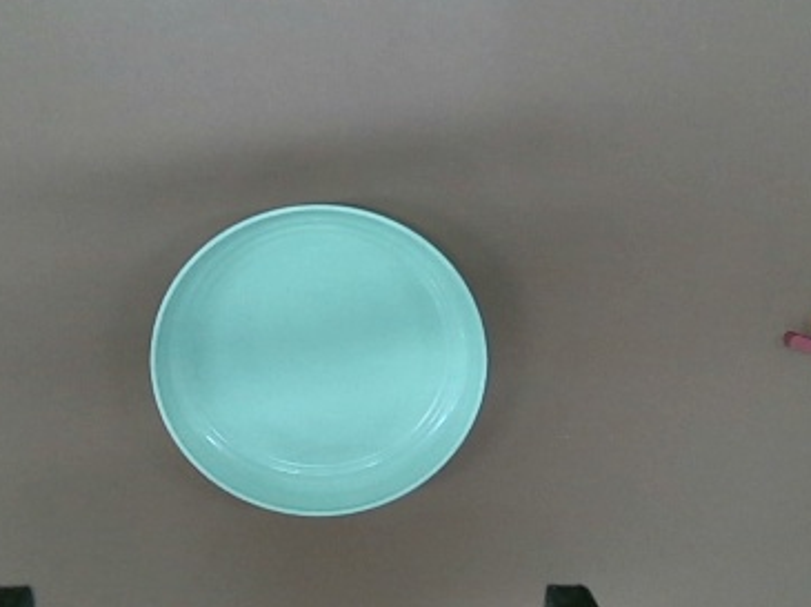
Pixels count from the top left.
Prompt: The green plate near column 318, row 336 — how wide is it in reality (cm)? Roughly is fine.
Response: About 20 centimeters, judging by the image.

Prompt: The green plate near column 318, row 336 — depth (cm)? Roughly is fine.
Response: Somewhere near 52 centimeters.

